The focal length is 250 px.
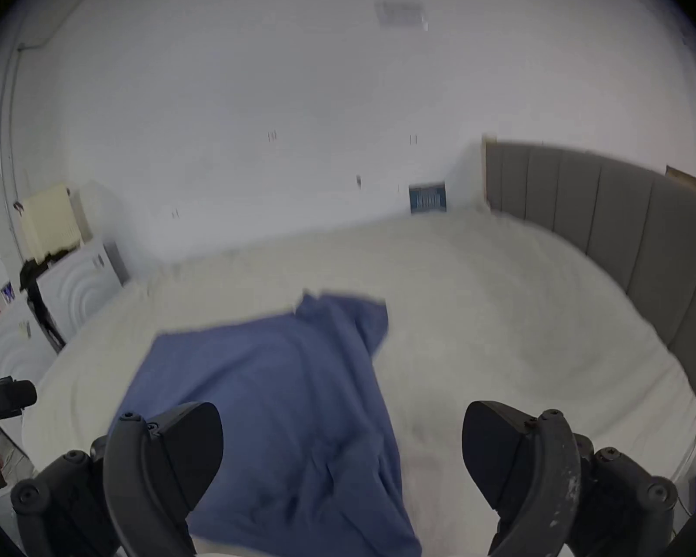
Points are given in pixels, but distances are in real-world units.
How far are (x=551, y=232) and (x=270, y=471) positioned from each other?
87.5cm

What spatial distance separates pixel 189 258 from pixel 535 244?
1516 millimetres

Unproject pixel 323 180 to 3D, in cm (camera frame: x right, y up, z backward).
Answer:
(-11.0, 44.2, -105.1)

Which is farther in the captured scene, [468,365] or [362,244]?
[362,244]

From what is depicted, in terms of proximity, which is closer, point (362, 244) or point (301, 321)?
point (301, 321)

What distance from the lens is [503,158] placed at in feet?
2.496

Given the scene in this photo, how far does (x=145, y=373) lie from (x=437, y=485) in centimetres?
62.1

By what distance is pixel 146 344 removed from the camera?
521mm

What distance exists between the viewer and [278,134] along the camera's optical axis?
0.946m

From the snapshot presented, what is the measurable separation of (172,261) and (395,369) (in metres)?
1.425

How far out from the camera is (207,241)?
1171 millimetres

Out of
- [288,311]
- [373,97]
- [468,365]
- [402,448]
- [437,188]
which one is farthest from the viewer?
[437,188]

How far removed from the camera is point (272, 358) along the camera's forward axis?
16.60 inches

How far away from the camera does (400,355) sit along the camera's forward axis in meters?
0.391

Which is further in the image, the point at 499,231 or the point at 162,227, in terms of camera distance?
the point at 162,227

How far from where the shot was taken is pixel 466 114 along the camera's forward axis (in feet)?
2.908

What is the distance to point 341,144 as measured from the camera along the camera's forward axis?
0.976m

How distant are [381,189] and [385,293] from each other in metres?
0.686

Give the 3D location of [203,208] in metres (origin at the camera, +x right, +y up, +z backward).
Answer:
(-0.734, 0.362, -1.091)

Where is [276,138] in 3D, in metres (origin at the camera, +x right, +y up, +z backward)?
(-0.312, 0.622, -0.953)

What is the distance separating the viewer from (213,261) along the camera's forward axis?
3.307ft

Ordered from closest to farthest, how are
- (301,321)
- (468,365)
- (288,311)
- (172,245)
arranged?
1. (468,365)
2. (301,321)
3. (288,311)
4. (172,245)

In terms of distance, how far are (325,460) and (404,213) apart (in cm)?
106.0
